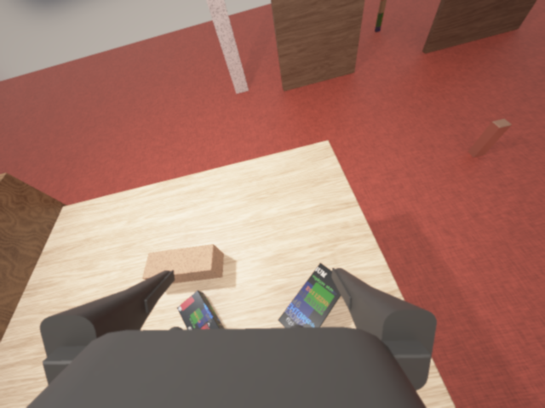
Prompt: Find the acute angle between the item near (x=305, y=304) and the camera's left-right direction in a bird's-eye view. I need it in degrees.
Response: 49°

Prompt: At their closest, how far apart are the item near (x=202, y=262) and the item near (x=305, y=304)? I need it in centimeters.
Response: 16.6cm

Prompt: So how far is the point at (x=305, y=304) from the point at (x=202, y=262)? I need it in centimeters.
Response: 23.0cm

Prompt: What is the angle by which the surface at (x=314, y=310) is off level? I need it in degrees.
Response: 0°

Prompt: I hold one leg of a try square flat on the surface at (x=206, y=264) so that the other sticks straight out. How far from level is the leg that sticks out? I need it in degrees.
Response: 89°

